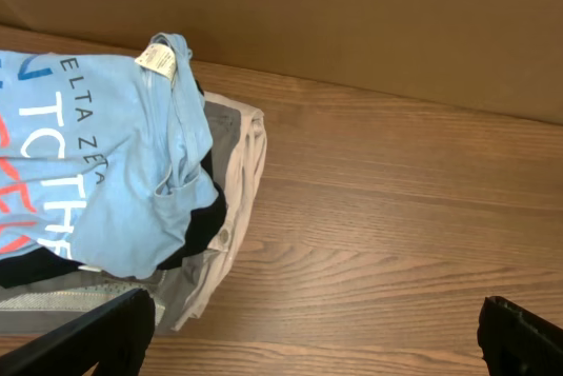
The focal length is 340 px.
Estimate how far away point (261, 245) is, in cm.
44.9
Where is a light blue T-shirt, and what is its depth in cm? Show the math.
Position in the image: (96, 137)
Edges: (98, 55), (98, 266)
Size in the image = 266 − 55 = 211 px
Actual size ≈ 18.8 cm
Distance from the camera = focal length × actual size ÷ size in the image = 340 × 18.8 ÷ 211 = 30.3 cm
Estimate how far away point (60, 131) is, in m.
0.29
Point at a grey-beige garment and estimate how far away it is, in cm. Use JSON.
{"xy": [175, 287], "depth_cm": 36.6}
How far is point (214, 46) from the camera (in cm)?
46.9
